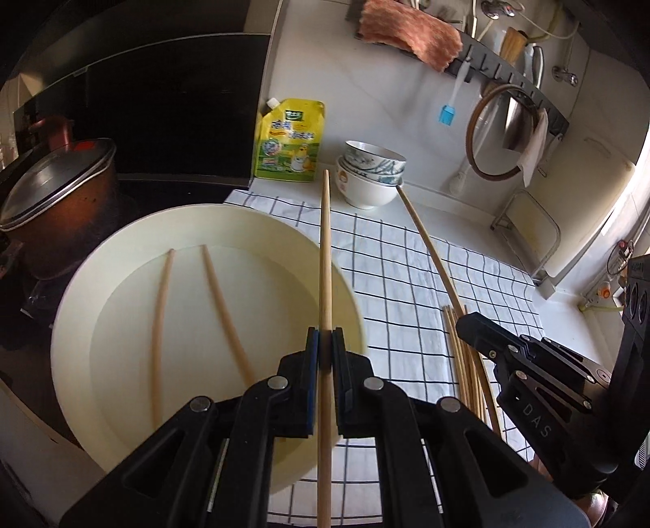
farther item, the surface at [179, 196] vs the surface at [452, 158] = The surface at [452, 158].
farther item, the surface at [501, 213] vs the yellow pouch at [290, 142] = The surface at [501, 213].
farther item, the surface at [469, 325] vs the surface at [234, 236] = The surface at [234, 236].
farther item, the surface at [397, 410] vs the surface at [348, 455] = The surface at [348, 455].
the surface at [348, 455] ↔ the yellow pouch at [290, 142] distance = 507 millimeters.
